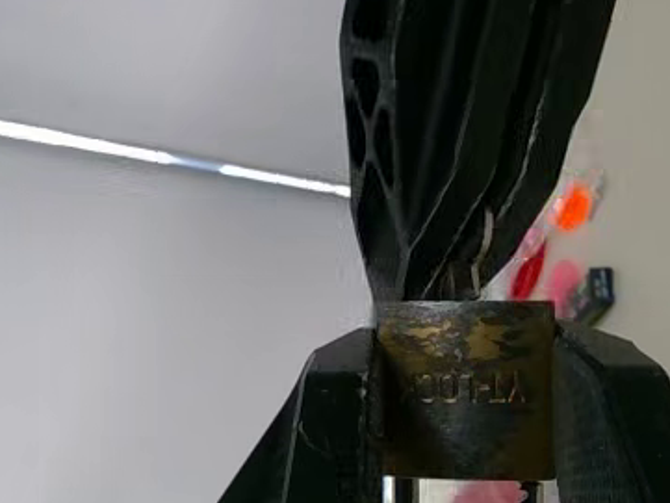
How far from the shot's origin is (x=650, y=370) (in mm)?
75

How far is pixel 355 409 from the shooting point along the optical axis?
73mm

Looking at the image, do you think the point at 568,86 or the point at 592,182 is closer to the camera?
the point at 568,86

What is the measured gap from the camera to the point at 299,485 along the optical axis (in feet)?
0.21

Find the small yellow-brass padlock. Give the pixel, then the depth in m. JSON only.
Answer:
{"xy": [464, 392], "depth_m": 0.093}

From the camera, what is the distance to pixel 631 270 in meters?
0.43

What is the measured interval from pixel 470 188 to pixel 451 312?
0.02 meters

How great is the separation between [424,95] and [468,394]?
0.04 m

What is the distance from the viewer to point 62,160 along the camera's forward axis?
99.6 cm

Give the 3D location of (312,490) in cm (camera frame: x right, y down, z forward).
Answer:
(-0.2, 2.1, 6.4)

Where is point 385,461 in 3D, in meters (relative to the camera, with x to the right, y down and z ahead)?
(0.007, 0.028, 0.095)

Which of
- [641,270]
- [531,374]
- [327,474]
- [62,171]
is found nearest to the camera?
[327,474]

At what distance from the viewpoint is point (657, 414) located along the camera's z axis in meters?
0.07

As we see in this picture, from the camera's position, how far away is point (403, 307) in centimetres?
9.6

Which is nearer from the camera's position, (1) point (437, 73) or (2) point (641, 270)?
(1) point (437, 73)

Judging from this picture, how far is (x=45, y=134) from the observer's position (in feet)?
3.29

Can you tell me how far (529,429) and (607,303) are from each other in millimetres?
380
